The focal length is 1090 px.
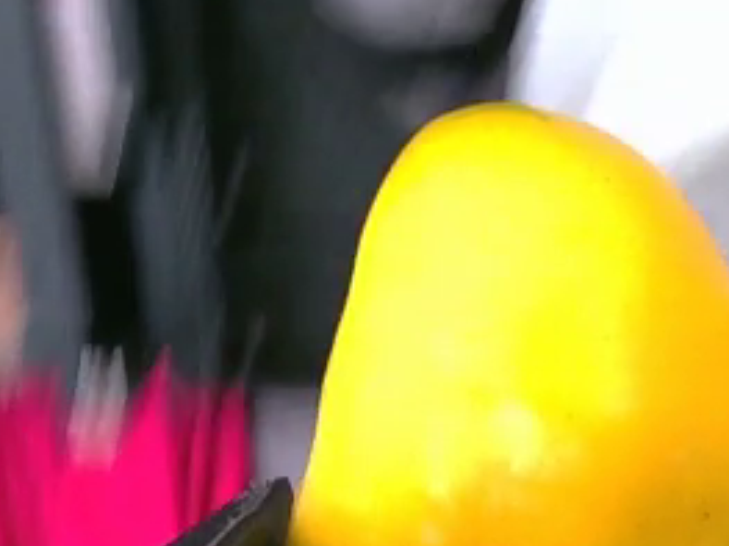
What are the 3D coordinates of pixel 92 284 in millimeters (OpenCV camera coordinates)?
(-40, 2, 173)

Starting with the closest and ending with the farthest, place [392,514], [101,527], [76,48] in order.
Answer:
[392,514]
[76,48]
[101,527]

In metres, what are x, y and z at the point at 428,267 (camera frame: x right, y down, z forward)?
(0.007, -0.001, 0.121)

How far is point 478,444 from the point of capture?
0.357 ft

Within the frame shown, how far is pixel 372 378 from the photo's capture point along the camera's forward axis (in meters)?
0.120

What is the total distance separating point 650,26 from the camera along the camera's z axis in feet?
0.638

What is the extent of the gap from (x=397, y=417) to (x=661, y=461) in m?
0.028

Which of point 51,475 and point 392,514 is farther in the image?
point 51,475

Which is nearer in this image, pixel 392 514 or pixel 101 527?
pixel 392 514

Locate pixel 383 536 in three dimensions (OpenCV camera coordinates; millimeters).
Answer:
(2, 27, 111)

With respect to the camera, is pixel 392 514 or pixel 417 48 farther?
pixel 417 48

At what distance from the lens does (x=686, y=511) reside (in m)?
0.107

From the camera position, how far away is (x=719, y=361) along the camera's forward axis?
0.375 ft

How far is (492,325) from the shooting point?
0.369ft

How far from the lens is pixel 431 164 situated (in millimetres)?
131

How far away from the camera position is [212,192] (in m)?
0.178

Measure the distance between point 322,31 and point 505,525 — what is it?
0.096 m

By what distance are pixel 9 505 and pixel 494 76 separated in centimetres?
41.1

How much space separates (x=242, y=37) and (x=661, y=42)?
7.4 centimetres

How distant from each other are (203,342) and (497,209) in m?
0.077

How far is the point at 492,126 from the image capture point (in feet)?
0.434

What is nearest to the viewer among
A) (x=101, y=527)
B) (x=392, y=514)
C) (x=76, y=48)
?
(x=392, y=514)

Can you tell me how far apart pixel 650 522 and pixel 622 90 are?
4.31 inches
